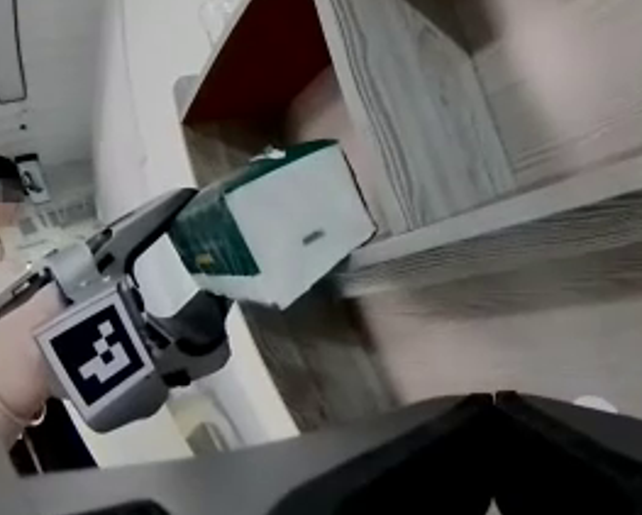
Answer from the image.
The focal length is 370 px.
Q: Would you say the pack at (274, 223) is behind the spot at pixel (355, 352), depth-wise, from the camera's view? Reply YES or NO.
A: NO
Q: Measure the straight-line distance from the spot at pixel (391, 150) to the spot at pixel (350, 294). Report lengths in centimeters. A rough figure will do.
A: 31
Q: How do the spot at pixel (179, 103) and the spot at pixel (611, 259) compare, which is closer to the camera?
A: spot at pixel (611, 259)
